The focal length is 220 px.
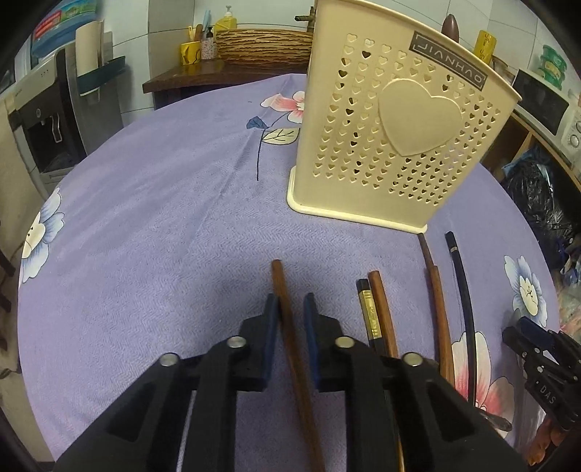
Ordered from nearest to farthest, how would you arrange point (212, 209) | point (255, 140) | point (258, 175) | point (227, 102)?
1. point (212, 209)
2. point (258, 175)
3. point (255, 140)
4. point (227, 102)

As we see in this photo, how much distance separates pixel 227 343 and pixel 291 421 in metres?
0.063

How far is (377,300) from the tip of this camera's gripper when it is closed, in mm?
57

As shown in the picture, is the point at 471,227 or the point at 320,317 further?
the point at 471,227

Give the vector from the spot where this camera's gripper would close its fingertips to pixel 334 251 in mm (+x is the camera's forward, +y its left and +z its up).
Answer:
(27, -31, 29)

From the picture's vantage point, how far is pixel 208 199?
16.9cm

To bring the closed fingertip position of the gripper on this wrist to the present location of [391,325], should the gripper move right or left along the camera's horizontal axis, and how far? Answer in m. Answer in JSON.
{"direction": "right", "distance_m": 0.065}

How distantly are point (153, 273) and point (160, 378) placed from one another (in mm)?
91

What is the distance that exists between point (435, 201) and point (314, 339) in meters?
0.145

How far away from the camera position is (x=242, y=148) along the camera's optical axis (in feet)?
0.701

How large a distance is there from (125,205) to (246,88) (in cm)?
32.9

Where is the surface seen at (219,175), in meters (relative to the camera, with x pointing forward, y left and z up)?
(0.186, 0.064, 0.061)

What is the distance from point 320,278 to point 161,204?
139 millimetres

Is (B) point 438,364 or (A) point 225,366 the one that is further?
(B) point 438,364

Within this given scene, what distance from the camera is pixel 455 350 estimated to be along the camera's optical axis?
12.0 cm

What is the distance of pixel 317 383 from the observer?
66mm

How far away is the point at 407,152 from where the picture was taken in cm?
11.9

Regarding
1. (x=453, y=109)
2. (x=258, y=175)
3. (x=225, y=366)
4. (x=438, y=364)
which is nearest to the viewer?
(x=225, y=366)

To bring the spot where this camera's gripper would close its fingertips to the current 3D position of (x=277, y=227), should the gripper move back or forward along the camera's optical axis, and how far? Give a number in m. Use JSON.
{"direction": "forward", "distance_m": 0.032}

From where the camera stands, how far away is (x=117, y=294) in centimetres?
11.2

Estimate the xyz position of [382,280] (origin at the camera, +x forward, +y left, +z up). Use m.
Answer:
(0.144, -0.063, -0.026)

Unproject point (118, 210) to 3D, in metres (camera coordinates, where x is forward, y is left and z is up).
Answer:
(0.150, 0.150, 0.029)

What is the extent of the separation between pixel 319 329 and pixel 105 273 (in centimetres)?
14.9

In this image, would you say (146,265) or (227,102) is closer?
(146,265)

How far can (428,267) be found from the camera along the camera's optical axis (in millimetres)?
158

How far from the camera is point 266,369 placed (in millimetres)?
69

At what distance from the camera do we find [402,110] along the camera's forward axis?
3.79 inches
